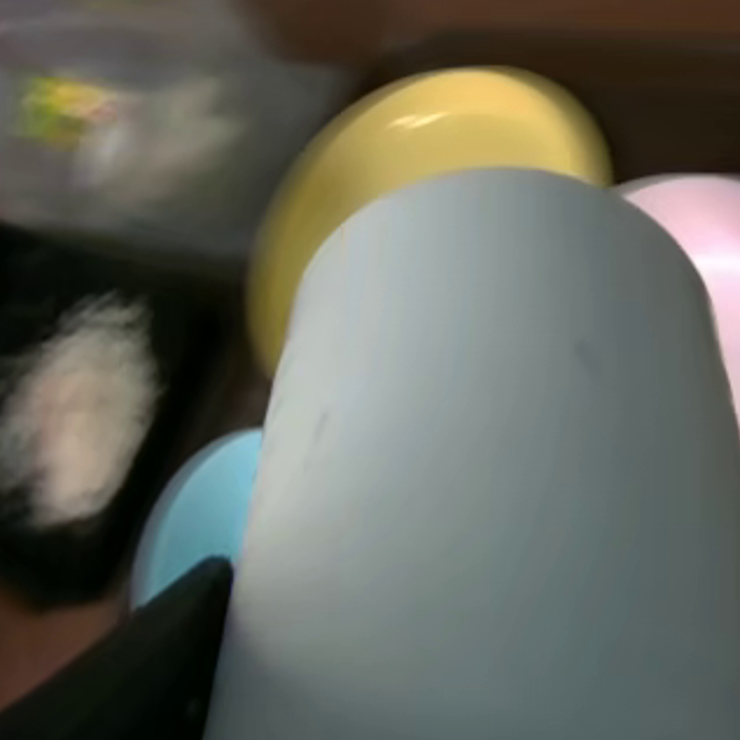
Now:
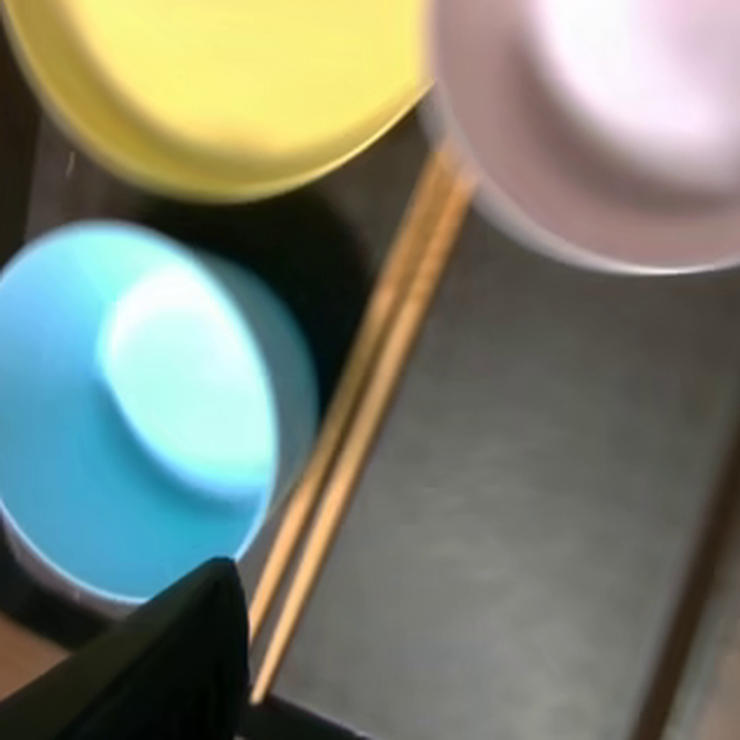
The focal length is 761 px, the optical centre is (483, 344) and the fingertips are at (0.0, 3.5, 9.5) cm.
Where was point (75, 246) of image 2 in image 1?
[240, 448]
